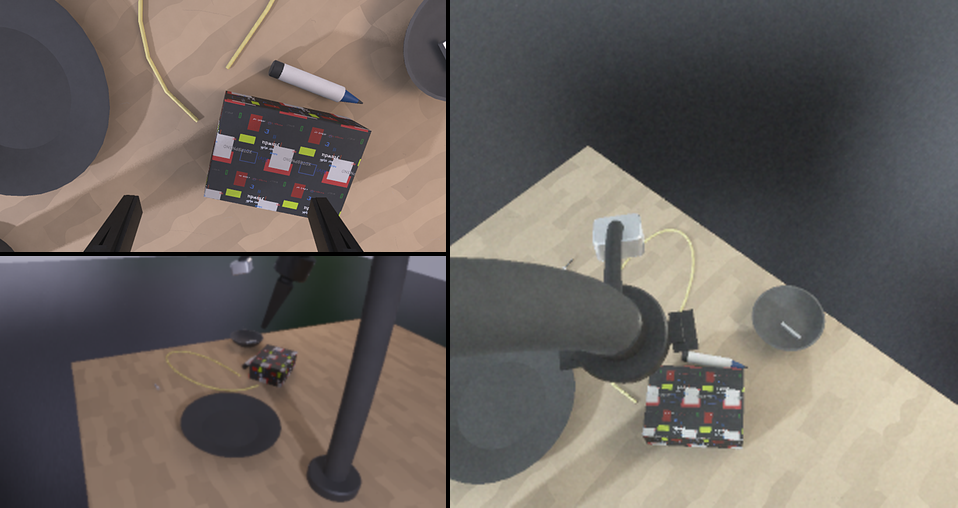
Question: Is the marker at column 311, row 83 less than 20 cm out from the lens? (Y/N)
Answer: N

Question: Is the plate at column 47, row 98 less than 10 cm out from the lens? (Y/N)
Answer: N

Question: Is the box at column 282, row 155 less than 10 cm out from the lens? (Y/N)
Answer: N

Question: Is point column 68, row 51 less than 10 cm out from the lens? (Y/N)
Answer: N

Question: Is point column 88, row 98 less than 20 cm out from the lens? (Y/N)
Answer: N

